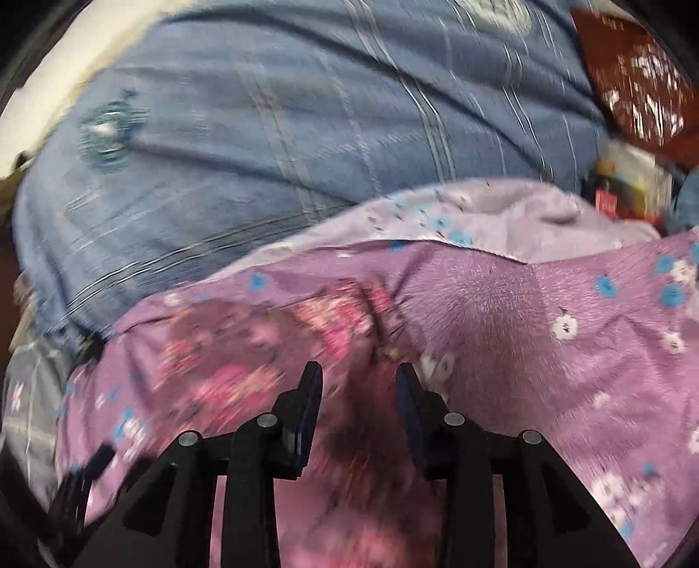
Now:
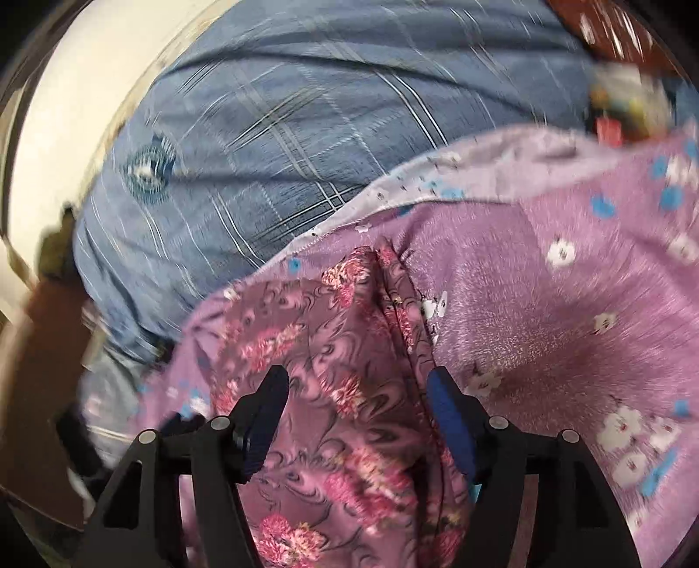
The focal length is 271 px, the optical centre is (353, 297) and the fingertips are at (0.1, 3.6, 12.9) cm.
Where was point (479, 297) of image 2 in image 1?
[484, 364]
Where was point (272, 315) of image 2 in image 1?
[235, 348]
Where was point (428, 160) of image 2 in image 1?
[436, 194]
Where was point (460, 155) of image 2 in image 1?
[469, 197]
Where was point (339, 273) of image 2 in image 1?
[324, 312]
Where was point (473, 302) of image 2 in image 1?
[478, 369]
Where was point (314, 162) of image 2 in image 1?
[303, 164]
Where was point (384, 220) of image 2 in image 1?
[370, 249]
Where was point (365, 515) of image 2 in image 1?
out of view
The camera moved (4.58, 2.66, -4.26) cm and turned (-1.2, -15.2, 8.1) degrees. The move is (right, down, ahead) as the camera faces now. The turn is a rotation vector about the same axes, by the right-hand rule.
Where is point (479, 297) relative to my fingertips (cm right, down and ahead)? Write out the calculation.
Match in image 1: (484, 364)
Lens distortion: too large to triangulate
Depth: about 16.6 cm
Right of the camera: about 8.4 cm
Down from the camera: about 0.0 cm
Offset = (right, down, depth) - fingertips = (8.4, 0.0, 16.6) - (0.1, 3.6, 12.9) = (8.3, -3.6, 3.7) cm
If I closed now, would that point be between the fingertips? no
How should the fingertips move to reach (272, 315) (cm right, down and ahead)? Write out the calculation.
Match in image 1: (235, 348)
Lens distortion: too large to triangulate
Depth: about 26.7 cm
Right of the camera: about -8.2 cm
Down from the camera: about 1.8 cm
Offset = (right, down, depth) - fingertips = (-8.2, 1.8, 26.7) - (0.1, 3.6, 12.9) = (-8.3, -1.8, 13.8) cm
If I closed now, would that point be between the fingertips? no
